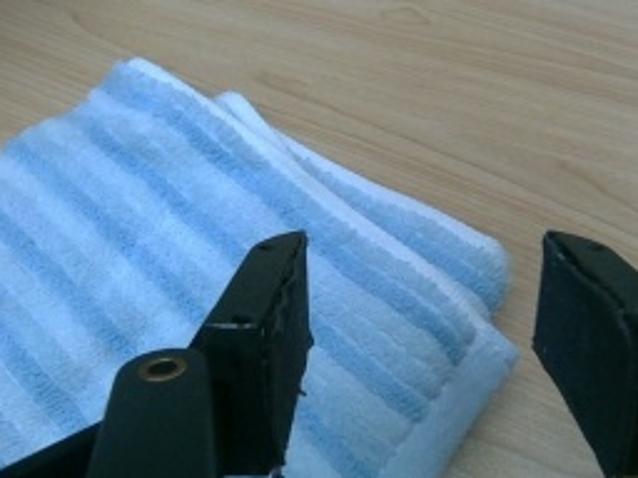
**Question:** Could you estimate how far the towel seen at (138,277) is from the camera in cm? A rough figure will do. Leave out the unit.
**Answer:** 15

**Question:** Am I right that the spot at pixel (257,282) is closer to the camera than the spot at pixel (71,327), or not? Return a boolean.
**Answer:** true

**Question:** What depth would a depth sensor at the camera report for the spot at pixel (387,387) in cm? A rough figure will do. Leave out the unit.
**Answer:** 13

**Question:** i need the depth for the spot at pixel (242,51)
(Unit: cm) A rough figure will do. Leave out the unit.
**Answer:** 22

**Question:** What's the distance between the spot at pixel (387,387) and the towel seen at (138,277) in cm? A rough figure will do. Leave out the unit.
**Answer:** 7

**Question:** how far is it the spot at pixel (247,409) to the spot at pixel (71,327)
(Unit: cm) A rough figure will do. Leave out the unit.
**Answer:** 9

